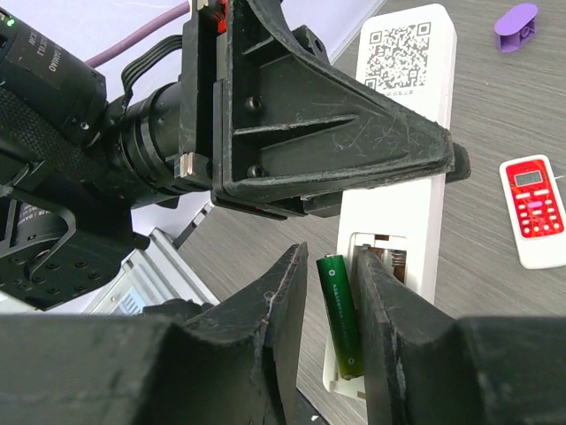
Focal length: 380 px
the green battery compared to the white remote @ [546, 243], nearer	the green battery
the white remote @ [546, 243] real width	5.3 cm
